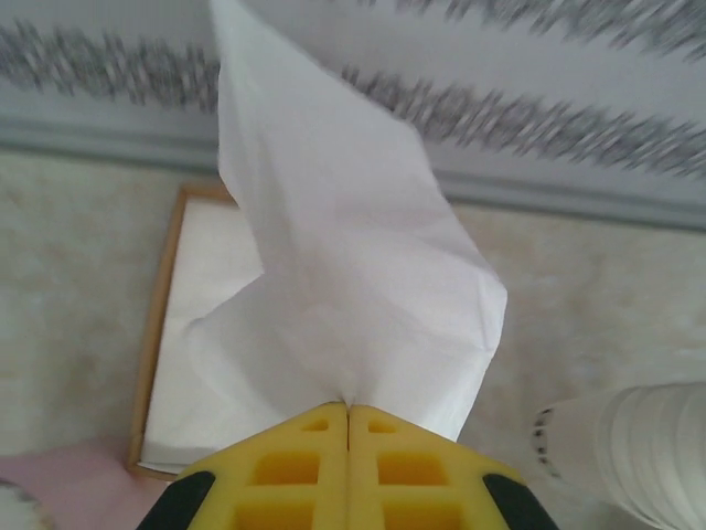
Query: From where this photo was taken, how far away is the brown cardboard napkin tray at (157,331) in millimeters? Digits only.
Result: 317
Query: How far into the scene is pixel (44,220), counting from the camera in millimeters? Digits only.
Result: 374
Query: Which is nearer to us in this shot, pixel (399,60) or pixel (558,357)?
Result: pixel (399,60)
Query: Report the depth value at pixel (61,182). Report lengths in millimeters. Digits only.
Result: 386
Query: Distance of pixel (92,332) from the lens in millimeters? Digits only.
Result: 352
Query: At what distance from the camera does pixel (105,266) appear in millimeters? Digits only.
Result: 369
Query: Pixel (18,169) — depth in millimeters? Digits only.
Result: 384
